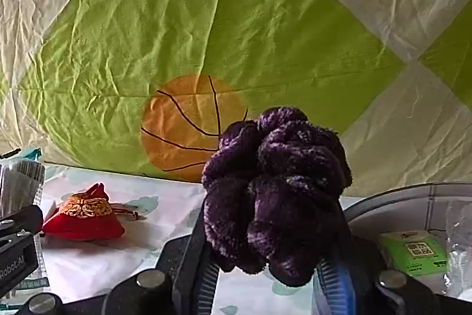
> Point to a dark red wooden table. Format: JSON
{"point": null}
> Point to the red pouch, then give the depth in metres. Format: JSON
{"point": [88, 214], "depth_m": 0.327}
